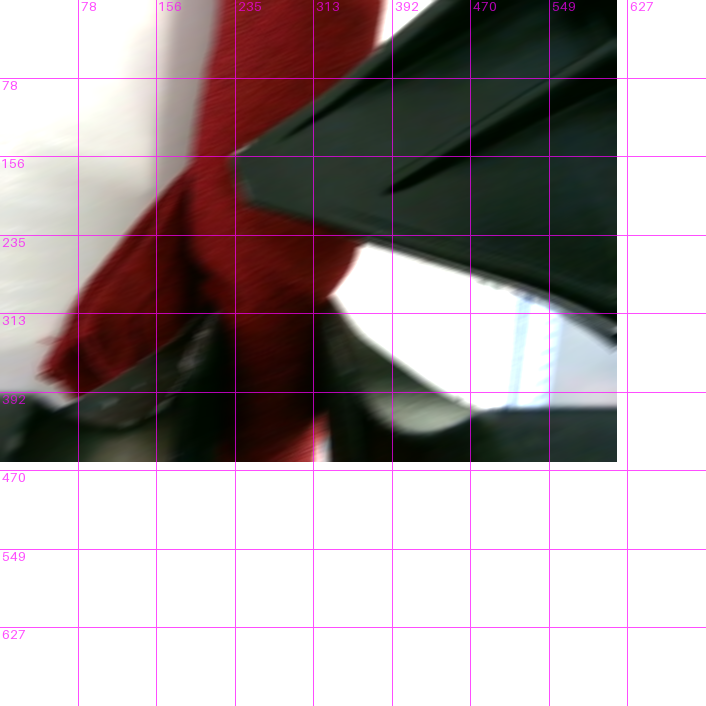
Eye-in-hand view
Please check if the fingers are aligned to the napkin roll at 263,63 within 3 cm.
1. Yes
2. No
2
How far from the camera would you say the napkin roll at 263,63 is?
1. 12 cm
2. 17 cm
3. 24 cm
1
